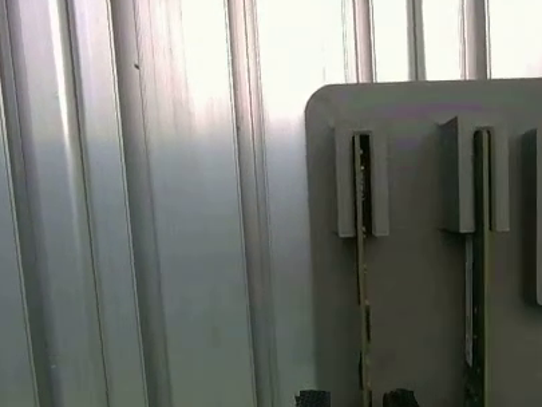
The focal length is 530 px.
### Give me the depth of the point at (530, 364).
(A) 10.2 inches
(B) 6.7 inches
B

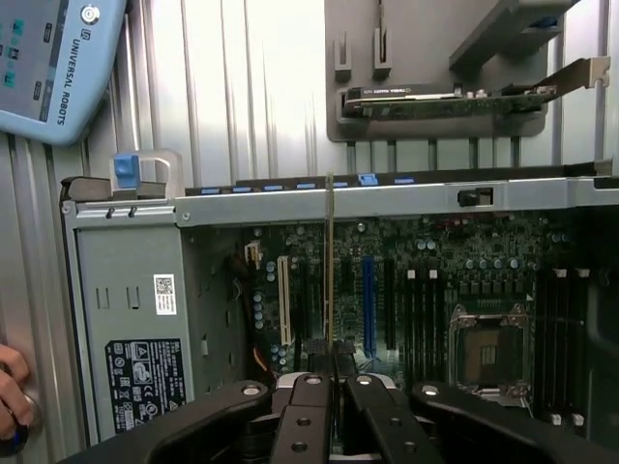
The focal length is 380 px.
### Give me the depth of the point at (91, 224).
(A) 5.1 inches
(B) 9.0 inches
B

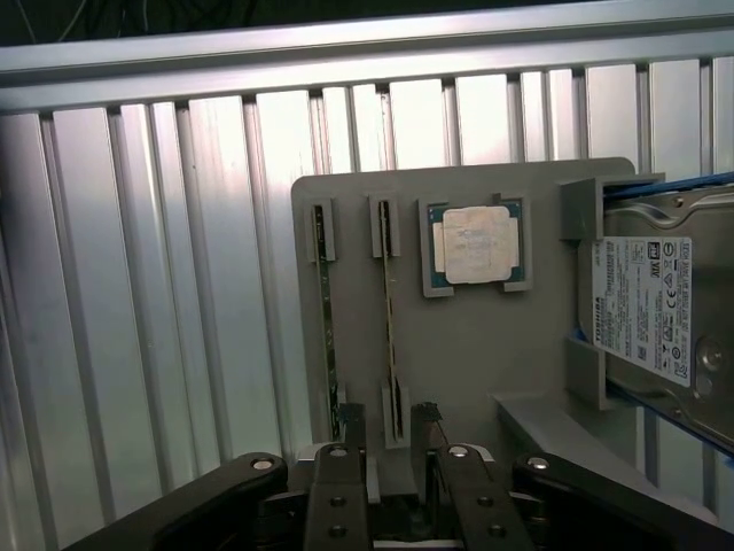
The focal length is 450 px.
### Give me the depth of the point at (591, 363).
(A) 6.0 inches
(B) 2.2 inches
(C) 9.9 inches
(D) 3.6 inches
C

